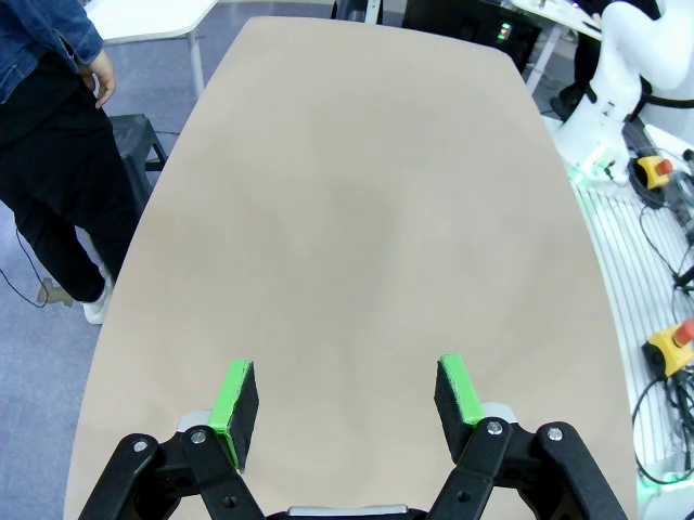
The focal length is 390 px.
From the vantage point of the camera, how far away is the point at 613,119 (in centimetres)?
65.2

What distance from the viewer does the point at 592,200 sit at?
0.746 metres

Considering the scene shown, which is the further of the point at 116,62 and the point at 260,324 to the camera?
the point at 116,62

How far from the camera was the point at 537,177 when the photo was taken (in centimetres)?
54.6

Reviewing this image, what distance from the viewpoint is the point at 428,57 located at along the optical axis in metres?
0.699

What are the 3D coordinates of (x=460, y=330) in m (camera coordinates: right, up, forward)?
(0.120, -0.066, 0.396)

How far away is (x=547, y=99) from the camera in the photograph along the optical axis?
2.400 metres

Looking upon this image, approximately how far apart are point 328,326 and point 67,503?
32.2 centimetres

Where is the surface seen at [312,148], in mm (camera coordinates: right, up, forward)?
(-44, 161, 514)

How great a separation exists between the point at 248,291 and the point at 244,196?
0.426 feet

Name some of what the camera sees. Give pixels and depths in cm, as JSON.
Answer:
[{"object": "bare tan table", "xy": [358, 217], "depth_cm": 46.0}]

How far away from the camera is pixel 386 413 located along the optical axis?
34.4 centimetres

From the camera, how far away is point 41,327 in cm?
117.6

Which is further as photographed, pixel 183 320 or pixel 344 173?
pixel 344 173

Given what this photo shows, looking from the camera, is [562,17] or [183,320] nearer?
[183,320]

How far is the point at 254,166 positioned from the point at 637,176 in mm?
936

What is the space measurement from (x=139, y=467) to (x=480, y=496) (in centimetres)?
8.0

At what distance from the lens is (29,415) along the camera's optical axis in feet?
3.292
